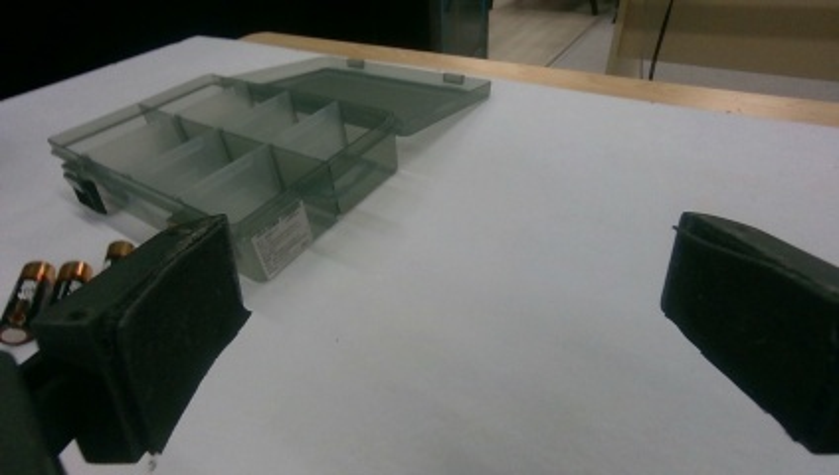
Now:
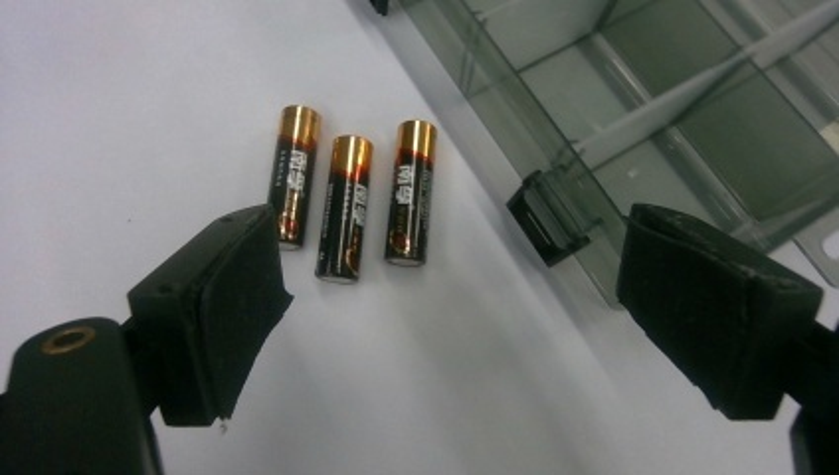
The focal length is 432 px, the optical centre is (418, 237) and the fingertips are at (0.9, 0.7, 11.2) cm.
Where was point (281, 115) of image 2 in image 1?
[23, 267]
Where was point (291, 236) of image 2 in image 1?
[20, 323]
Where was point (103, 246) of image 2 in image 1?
out of view
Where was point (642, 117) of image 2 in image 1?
[217, 176]
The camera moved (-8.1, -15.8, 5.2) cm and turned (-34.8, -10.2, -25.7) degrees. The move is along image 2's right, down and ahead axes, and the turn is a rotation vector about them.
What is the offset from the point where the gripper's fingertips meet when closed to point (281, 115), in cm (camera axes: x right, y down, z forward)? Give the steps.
Same point in image 1: (23, 267)
Lens distortion: small
With the camera's turn undone = (23, 267) rotated by (34.8, 10.2, 25.7) degrees = (149, -194)
Shift in y = -194 − 115 = -309 px
Pixels from centre = -194 − 237 = -431 px
Depth = (focal length × move down − pixels from centre × move ahead) ÷ shift = (432 × (-15.8) − (-431) × 5.2) ÷ (-309) = (-6825.6 − (-2241.2)) ÷ (-309) = -4584.4 ÷ (-309) = 14.8 cm
Right of the camera = (x − centre x) × depth ÷ focal length = (281 − 418) × 14.8 ÷ 432 = -4.7 cm
Down from the camera = (y − centre y) × depth ÷ focal length = (115 − 237) × 14.8 ÷ 432 = -4.2 cm
From the fingertips = (right, down, depth) − fingertips = (-4.7, -4.2, 14.8) − (0.9, 0.7, 11.2) = (-5.6, -4.9, 3.6) cm
Between the fingers? no
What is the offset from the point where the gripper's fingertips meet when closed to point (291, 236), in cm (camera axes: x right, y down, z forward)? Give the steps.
Same point in image 1: (20, 323)
Lens distortion: small
With the camera's turn undone = (20, 323) rotated by (34.8, 10.2, 25.7) degrees = (147, -118)
Shift in y = -118 − 236 = -354 px
Pixels from centre = -118 − 237 = -355 px
Depth = (focal length × move down − pixels from centre × move ahead) ÷ shift = (432 × (-15.8) − (-355) × 5.2) ÷ (-354) = (-6825.6 − (-1846)) ÷ (-354) = -4979.6 ÷ (-354) = 14.1 cm
Right of the camera = (x − centre x) × depth ÷ focal length = (291 − 418) × 14.1 ÷ 432 = -4.1 cm
Down from the camera = (y − centre y) × depth ÷ focal length = (236 − 237) × 14.1 ÷ 432 = 0.0 cm
From the fingertips = (right, down, depth) − fingertips = (-4.1, 0.0, 14.1) − (0.9, 0.7, 11.2) = (-5.0, -0.7, 2.9) cm
Between the fingers? no
